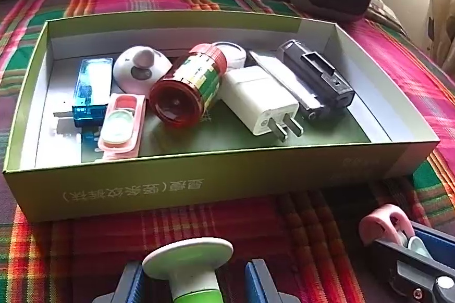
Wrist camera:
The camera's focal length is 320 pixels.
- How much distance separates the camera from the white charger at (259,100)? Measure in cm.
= 17.6
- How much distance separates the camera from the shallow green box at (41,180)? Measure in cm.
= 11.6
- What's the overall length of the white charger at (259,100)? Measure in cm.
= 5.3
